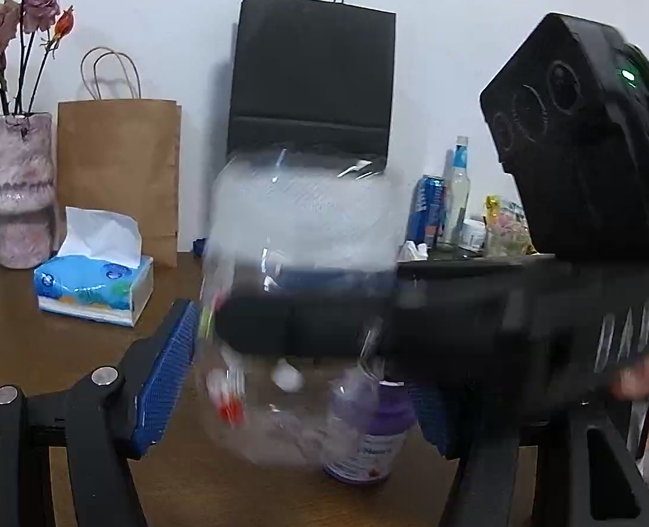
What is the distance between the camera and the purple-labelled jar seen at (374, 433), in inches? 8.5 in
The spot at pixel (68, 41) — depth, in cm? 40.1 cm
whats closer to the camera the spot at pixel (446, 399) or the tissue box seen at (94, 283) The spot at pixel (446, 399)
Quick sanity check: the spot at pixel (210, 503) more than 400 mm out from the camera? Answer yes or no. No
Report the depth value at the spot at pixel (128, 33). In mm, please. 442 mm
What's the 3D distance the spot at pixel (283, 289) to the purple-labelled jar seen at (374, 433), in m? 0.169 m
